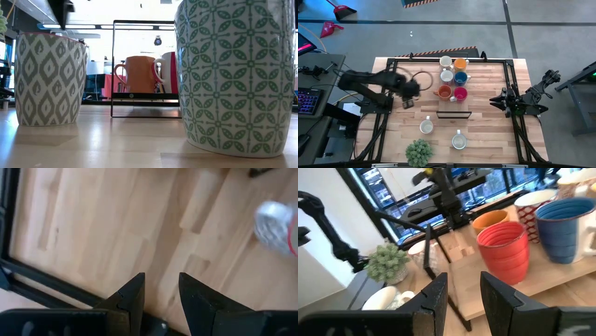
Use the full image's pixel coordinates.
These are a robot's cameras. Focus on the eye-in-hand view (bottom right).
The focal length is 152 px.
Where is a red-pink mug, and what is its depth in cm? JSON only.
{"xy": [504, 252], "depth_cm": 24.5}
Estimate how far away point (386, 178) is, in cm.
307.0
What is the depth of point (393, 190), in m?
3.193
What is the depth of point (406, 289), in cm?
51.3
